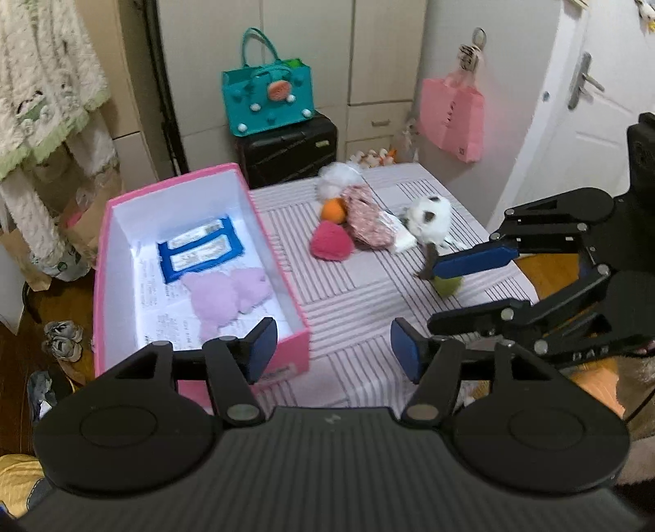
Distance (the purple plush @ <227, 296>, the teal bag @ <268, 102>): 769mm
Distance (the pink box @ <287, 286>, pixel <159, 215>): 265mm
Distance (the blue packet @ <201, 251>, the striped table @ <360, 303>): 240mm
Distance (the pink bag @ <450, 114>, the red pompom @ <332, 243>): 897mm
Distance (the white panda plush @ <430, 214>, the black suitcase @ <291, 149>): 696mm
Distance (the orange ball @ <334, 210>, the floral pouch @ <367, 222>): 65mm
